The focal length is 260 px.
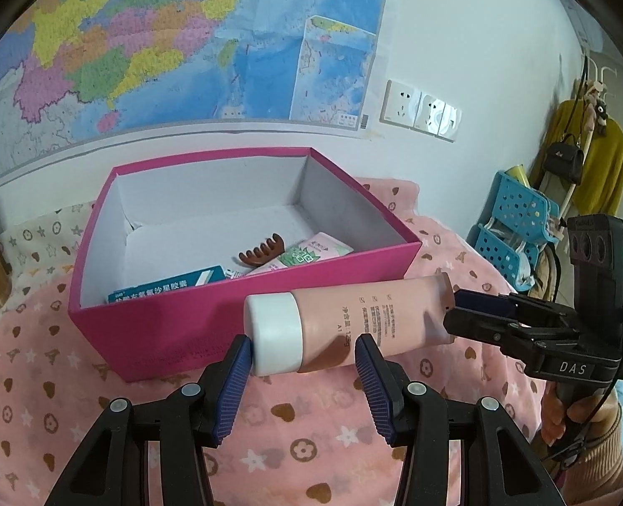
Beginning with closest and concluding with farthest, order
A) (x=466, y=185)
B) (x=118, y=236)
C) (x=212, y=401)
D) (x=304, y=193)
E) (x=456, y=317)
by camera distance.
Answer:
(x=212, y=401) < (x=456, y=317) < (x=118, y=236) < (x=304, y=193) < (x=466, y=185)

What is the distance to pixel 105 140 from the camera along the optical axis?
246mm

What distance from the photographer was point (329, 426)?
0.562ft

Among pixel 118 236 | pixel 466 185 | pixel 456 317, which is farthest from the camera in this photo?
pixel 466 185

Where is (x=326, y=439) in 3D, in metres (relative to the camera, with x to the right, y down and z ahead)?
(0.013, 0.144, 0.162)

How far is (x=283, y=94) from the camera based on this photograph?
0.328 metres

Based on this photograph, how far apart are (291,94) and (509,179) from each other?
0.745 m

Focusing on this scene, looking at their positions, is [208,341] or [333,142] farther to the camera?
[333,142]

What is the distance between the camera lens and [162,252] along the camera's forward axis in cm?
28.7

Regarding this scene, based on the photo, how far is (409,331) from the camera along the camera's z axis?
0.130 meters

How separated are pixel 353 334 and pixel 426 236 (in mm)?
382

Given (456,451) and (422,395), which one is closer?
(422,395)

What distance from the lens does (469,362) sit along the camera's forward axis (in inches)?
8.85

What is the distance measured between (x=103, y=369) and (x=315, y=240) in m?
0.265

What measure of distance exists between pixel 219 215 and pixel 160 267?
0.414ft

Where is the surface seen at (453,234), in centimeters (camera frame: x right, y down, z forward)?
(29.2, -4.2, 47.2)

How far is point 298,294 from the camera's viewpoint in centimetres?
12.3

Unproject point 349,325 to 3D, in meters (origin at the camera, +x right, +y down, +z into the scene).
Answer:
(0.018, 0.034, 0.119)

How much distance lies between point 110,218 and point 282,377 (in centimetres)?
24.8

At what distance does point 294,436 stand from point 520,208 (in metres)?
0.885

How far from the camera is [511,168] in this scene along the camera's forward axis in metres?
0.631

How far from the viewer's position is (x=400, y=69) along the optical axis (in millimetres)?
359

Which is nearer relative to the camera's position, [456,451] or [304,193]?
[456,451]
